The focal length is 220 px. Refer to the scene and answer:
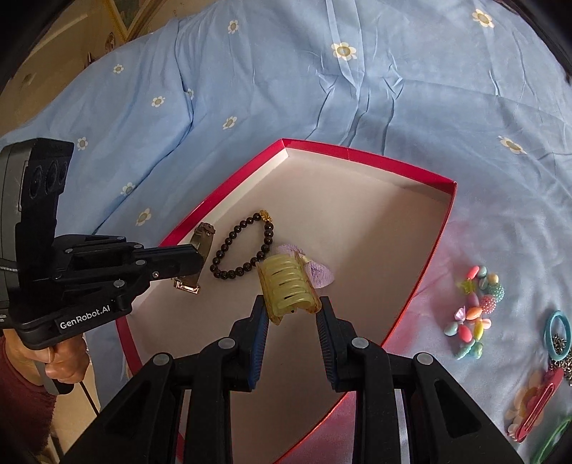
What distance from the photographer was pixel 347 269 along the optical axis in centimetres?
15.7

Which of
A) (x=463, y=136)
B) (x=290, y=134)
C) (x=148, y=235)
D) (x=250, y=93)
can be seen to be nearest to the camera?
(x=463, y=136)

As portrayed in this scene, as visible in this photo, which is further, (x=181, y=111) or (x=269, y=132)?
(x=181, y=111)

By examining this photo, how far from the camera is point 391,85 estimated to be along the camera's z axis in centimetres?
27.6

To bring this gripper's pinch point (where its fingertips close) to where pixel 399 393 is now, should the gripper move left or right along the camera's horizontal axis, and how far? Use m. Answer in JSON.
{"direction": "right", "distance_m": 0.059}

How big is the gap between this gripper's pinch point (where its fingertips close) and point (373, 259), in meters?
0.070

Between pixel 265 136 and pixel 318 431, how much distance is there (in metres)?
0.429

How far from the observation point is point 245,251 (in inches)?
7.71

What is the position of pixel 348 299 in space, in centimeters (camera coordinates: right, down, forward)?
(3.9, 3.7, 14.3)

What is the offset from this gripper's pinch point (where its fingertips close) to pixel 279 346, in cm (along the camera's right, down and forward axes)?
(-0.9, 3.2, 0.7)

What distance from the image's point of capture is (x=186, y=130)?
59.1 centimetres

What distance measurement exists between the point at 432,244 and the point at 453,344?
0.076 metres

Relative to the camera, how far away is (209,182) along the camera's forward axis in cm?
32.7

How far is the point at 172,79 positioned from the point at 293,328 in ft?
2.755

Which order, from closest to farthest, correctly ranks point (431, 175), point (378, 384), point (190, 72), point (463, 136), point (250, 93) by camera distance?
point (378, 384) → point (431, 175) → point (463, 136) → point (250, 93) → point (190, 72)

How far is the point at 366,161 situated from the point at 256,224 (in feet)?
0.413

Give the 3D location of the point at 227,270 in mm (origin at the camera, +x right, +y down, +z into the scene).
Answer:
(-56, 23, 188)

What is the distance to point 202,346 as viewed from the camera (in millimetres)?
150

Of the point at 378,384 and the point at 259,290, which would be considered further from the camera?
the point at 259,290

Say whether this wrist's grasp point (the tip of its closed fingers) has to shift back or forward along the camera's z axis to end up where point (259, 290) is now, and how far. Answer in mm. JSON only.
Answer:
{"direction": "forward", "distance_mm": 40}

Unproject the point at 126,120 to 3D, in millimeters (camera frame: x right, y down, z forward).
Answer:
(-537, -411, 483)

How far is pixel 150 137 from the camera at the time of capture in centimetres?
52.4

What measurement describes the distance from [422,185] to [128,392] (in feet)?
0.763

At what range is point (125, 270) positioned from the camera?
0.102 m

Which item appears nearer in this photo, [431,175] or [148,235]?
[431,175]

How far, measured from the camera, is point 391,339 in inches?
4.57

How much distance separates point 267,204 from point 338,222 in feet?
0.266
